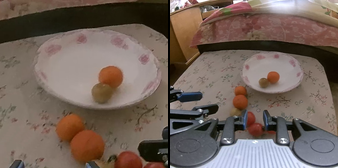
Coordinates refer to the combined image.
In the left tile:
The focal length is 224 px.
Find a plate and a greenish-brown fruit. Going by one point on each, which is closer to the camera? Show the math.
Plate: at (66, 68), depth ≈ 33.6 cm
Greenish-brown fruit: at (101, 92), depth ≈ 27.5 cm
Comparison: 27.5 < 33.6
Answer: greenish-brown fruit
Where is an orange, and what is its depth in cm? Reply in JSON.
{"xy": [110, 76], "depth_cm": 28.3}
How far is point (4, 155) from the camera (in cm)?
25.0
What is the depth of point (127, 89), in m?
0.30
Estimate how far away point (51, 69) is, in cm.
32.8
